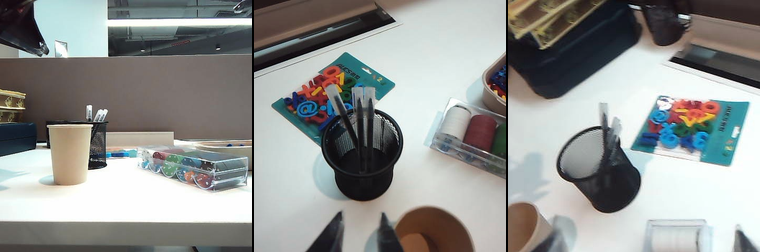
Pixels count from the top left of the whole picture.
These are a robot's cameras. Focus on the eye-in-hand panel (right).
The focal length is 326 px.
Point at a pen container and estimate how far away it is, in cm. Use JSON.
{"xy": [598, 174], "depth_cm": 41.4}
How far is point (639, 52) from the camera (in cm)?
75.7
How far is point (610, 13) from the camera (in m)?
0.725
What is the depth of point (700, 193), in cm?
46.7
